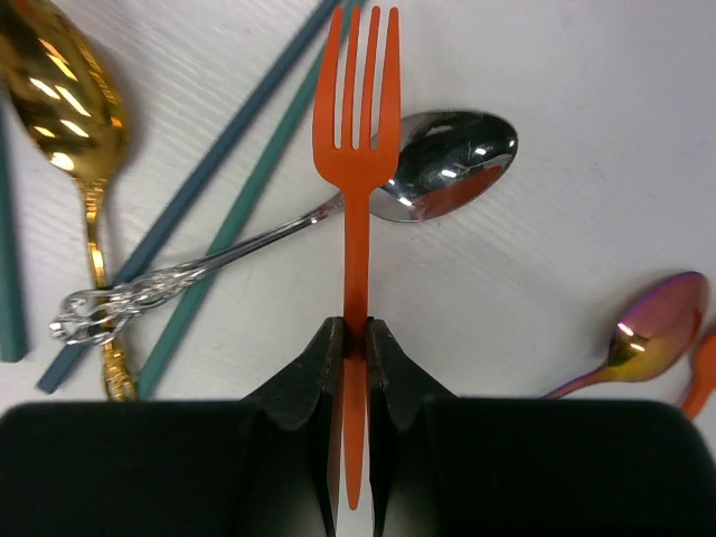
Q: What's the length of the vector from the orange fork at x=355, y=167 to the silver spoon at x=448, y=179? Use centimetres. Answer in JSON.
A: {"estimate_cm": 3}
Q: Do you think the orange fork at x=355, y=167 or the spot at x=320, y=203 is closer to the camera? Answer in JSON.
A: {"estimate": "orange fork at x=355, y=167"}
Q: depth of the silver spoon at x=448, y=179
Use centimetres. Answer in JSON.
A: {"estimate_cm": 13}
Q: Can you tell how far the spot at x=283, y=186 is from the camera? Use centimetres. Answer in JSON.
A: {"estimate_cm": 15}
